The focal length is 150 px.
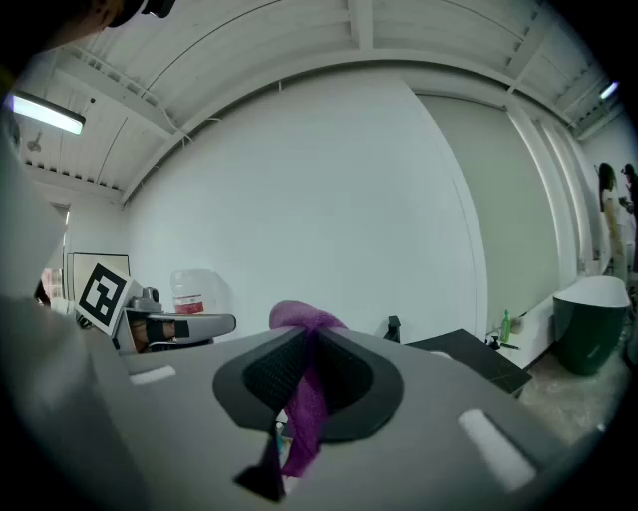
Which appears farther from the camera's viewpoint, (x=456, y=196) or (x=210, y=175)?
(x=210, y=175)

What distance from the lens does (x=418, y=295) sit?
2.221ft

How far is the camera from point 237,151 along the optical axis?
97.1cm

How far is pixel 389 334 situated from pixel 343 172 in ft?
2.858

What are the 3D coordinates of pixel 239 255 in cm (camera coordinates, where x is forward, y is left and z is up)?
(90.6, 51.4, -0.8)

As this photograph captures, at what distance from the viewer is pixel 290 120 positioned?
88.4 centimetres

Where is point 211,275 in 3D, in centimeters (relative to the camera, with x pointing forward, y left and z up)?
(93.4, 76.5, -15.8)

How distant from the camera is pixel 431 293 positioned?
66.2cm

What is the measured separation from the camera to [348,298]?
2.463ft

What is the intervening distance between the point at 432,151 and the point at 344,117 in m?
0.603

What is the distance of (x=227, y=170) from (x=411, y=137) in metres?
1.307

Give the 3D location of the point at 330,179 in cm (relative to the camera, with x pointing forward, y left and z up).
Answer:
(79.6, -6.2, 42.0)

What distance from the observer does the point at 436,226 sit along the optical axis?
0.671 m

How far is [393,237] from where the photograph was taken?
71.8 centimetres

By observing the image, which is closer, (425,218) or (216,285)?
(425,218)

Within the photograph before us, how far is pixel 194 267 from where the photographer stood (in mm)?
1009

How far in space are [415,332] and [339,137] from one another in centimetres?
121.3

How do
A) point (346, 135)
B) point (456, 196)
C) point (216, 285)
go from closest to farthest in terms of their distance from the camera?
point (456, 196) → point (346, 135) → point (216, 285)

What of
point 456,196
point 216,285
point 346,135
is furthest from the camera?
point 216,285

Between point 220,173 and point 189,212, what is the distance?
0.457 m

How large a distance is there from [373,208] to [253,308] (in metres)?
0.911

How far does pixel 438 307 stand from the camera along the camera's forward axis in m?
0.649
